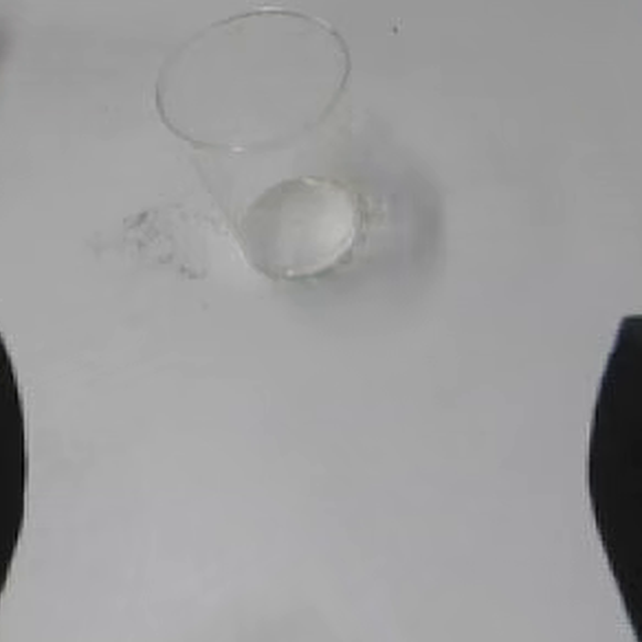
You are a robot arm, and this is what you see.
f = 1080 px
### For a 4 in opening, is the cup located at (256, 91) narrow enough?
yes

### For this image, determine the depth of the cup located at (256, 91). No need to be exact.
18 in or so.

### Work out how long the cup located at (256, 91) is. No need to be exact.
About 4 in, I think.

